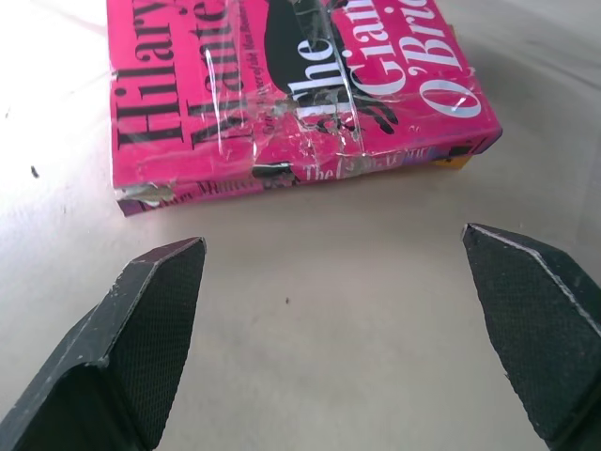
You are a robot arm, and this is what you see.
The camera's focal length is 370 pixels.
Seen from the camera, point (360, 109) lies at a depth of 200 mm.
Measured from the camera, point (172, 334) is 76 mm away.
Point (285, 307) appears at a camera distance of 184 mm.
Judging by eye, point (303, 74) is 206 mm from the camera.
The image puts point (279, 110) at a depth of 195 mm.
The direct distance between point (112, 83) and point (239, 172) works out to 90 mm.
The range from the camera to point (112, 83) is 197 mm.
